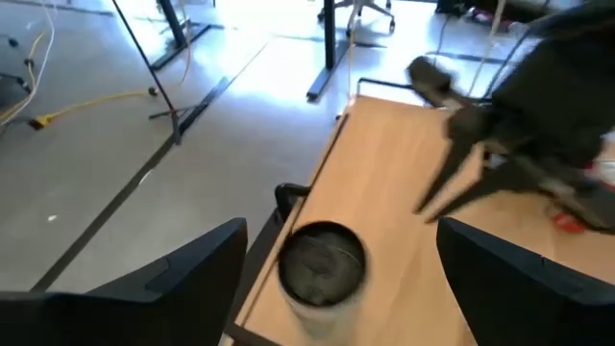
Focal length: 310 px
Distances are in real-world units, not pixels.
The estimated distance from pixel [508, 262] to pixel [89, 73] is 3.28 m.
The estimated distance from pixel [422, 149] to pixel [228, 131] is 1.74 m.
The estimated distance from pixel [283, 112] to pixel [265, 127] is 0.17 m.
